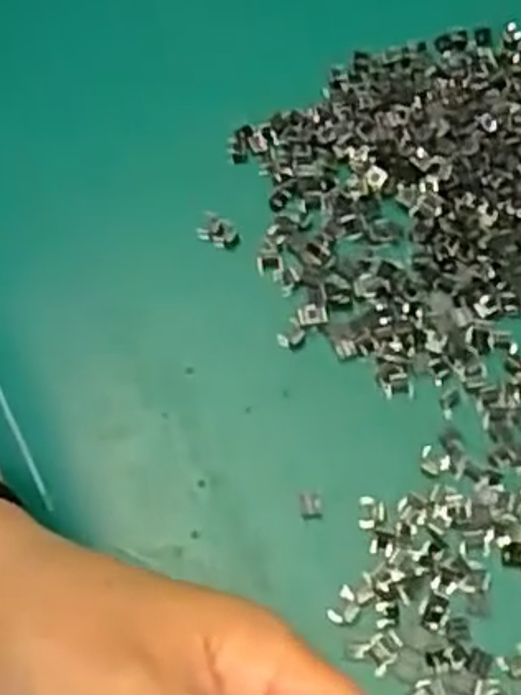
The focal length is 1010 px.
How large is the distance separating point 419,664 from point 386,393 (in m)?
0.081

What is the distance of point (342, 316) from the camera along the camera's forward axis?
0.331 m

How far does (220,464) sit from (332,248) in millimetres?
81

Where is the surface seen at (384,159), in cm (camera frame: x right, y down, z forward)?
(4.4, -6.6, 34.7)

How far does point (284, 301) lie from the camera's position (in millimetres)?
337

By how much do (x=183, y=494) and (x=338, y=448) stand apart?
0.162 feet

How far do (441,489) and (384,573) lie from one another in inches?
1.19

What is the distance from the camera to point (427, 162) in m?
0.342

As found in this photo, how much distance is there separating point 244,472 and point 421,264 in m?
0.090

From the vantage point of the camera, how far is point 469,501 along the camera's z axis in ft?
1.001

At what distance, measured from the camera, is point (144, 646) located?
0.803ft

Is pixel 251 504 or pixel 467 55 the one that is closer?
pixel 251 504

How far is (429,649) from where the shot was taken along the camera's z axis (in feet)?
0.960

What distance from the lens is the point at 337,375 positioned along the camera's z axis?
32.8 centimetres

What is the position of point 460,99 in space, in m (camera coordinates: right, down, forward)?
(0.072, -0.089, 0.350)

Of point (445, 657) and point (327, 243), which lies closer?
point (445, 657)

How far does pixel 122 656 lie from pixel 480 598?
0.358 ft

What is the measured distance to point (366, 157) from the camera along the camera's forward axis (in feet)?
1.145

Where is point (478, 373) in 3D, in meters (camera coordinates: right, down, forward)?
(0.071, 0.008, 0.322)

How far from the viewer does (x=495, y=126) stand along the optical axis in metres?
0.345
